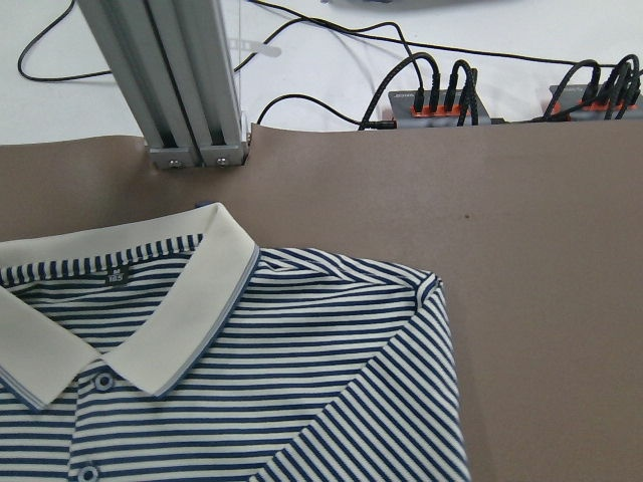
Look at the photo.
Does the camera see the spot at pixel (256,308) from a shorter distance than the spot at pixel (484,124)? True or false?
True

i need the depth for the spot at pixel (430,336)
Around 288 millimeters

Work out how far the spot at pixel (69,431) is from the camera's viewpoint.
Around 262 millimeters

What's the 3D distance the spot at pixel (515,241) to the spot at pixel (430,336)?
Around 98 millimeters

Tell me if the spot at pixel (515,241) is nearer to the camera than 200 millimeters. True or false?
False

Give me the range from the camera to the spot at pixel (544,180).
Around 346 millimeters

how far away is the spot at pixel (368,76) from the camera in this shot
Around 517 millimeters

Tell me how far it is between the spot at pixel (368,76) and the spot at pixel (69,431).
Around 432 millimeters

